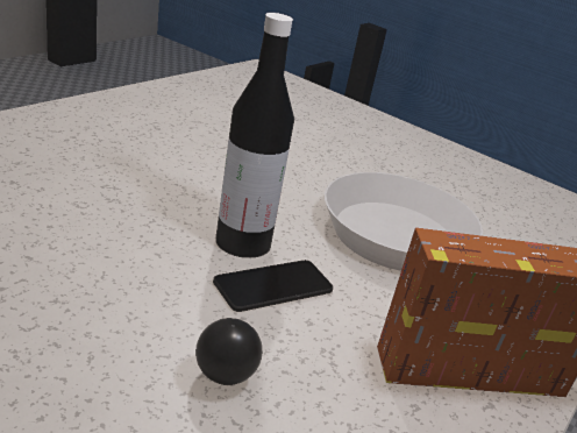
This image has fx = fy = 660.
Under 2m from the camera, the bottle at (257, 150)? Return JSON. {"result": true}
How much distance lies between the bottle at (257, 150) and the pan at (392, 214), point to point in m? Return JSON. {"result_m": 0.327}
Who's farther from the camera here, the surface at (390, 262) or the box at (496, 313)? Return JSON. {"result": "surface at (390, 262)"}
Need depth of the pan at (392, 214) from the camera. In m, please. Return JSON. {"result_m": 1.034}
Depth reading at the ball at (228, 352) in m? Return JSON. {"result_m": 0.621}
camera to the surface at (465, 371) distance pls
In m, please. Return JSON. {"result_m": 0.697}
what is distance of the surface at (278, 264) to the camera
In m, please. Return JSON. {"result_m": 0.849}
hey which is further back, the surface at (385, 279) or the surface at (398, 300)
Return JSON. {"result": "surface at (385, 279)"}
